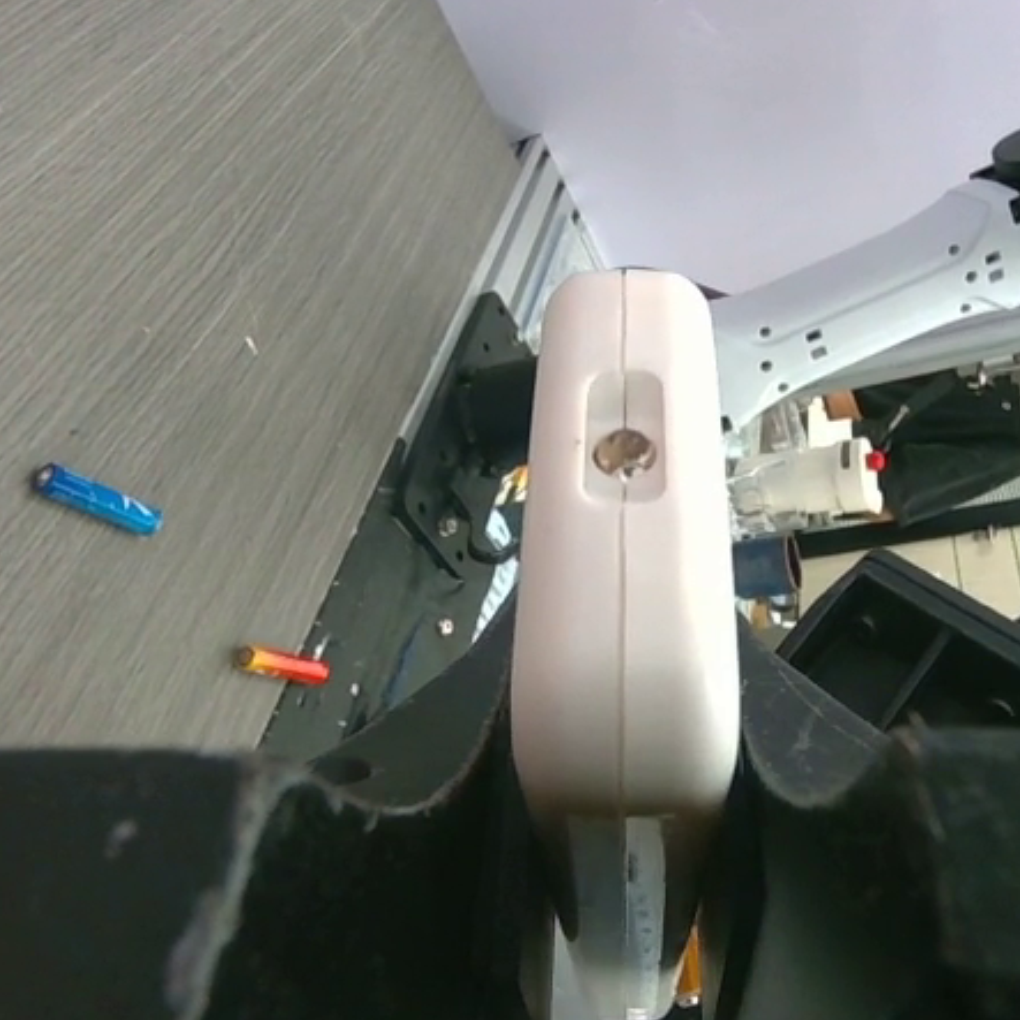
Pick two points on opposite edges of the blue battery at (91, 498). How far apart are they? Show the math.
Real size ≈ 4.3 cm
Endpoints: (34, 474), (159, 527)
Apparent size = √((159 - 34)² + (527 - 474)²) = 136 px
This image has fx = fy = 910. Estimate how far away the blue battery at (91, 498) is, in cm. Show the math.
Depth = focal length × real size / apparent size = 910 × 4.3 / 136 = 28.8 cm
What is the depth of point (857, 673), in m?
0.182
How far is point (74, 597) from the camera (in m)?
0.297
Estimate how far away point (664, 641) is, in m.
0.067
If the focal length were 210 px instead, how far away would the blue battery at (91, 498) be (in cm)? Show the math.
Depth = focal length × real size / apparent size = 210 × 4.3 / 136 = 6.6 cm
